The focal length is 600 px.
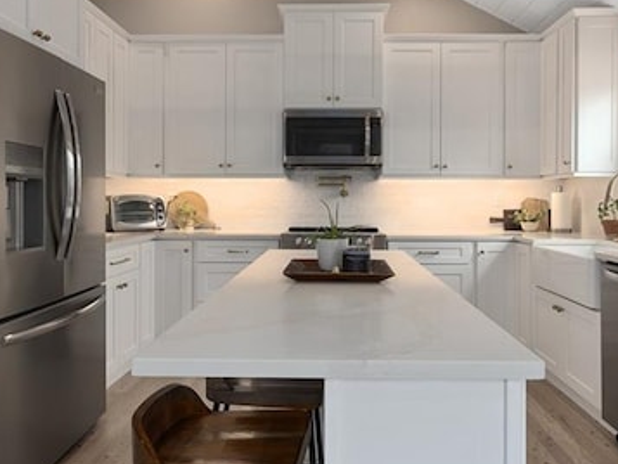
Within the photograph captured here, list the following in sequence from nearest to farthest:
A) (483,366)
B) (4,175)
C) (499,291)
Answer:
(483,366) < (4,175) < (499,291)

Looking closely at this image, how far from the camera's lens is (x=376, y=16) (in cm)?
457

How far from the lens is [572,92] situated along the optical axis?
4062 millimetres

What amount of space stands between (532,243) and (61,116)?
2.99 meters

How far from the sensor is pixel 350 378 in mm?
1083

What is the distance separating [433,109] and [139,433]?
396 cm

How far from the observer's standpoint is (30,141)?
2.41 m

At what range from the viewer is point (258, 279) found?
2.08m

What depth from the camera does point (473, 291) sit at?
4.44m

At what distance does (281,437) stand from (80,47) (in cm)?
248

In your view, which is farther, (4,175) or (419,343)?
(4,175)

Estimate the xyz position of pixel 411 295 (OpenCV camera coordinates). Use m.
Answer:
(0.30, 0.18, 1.74)

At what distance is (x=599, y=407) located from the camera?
306cm

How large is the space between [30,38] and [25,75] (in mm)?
382

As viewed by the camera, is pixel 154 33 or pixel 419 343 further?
pixel 154 33

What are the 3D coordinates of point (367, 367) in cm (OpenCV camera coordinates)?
(10, 24, 107)

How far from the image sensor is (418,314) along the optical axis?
1.47m

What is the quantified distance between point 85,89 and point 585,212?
3612 millimetres

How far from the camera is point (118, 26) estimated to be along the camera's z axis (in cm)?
457

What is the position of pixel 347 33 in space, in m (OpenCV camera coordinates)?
(0.30, -1.54, 4.60)

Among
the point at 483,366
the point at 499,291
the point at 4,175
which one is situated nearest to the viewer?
the point at 483,366

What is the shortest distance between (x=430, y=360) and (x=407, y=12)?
4.49 metres

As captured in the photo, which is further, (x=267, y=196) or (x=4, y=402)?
(x=267, y=196)
